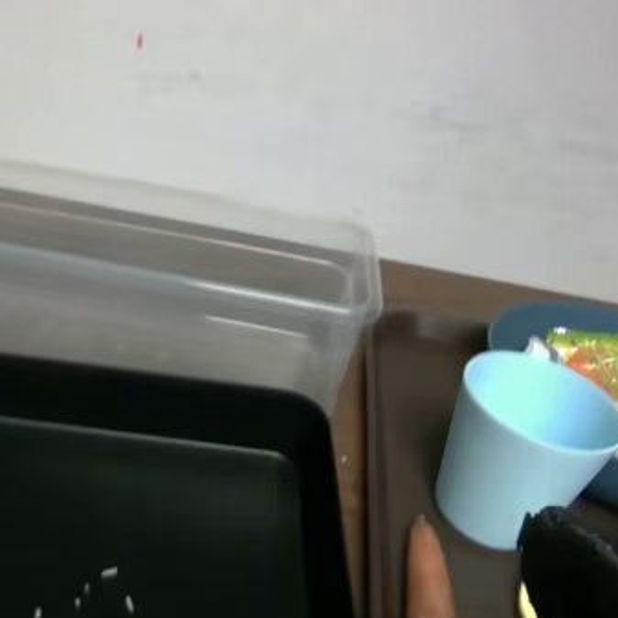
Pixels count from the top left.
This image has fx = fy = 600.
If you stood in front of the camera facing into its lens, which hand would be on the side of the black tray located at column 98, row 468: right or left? right
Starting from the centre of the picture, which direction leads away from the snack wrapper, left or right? left
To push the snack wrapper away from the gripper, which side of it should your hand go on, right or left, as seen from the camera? left
